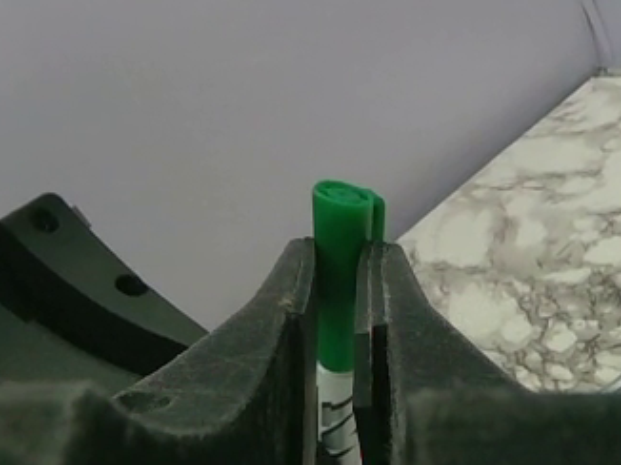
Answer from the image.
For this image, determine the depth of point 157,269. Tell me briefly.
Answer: Close to 74.6 cm.
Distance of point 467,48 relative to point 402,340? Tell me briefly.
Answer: roughly 77.8 cm
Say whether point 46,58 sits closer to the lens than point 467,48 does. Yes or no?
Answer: Yes
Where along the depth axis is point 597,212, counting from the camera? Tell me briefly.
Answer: Depth: 62.9 cm.
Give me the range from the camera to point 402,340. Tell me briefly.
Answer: Close to 9.3 cm.
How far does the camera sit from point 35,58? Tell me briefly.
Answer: About 66.7 cm from the camera.
